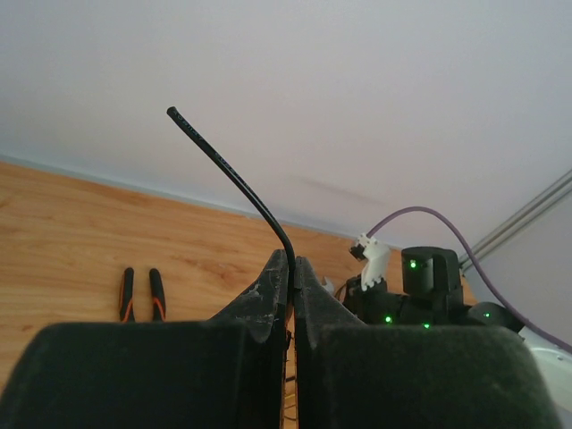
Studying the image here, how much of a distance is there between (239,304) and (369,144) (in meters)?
0.620

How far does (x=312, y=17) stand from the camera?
48.6 cm

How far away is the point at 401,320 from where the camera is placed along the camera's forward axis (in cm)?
47.7

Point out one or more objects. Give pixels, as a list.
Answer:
- zip tie [232,173]

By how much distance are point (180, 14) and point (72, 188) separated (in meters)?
0.324

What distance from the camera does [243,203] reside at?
2.361ft

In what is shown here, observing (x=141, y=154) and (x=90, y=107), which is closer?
(x=90, y=107)

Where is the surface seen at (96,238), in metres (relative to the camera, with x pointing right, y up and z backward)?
(-0.298, -0.031, -0.528)

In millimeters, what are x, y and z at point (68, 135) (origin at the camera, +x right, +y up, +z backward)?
(-358, 132, -554)

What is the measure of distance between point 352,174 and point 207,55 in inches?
14.05

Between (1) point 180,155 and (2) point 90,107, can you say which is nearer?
(2) point 90,107

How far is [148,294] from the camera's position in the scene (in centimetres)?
50.5

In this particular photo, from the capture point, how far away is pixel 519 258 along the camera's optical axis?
89.3 cm

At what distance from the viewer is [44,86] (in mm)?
495

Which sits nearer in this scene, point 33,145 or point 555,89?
point 33,145

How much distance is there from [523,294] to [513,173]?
312mm

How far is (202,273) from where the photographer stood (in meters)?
0.573

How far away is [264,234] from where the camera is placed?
2.311 ft
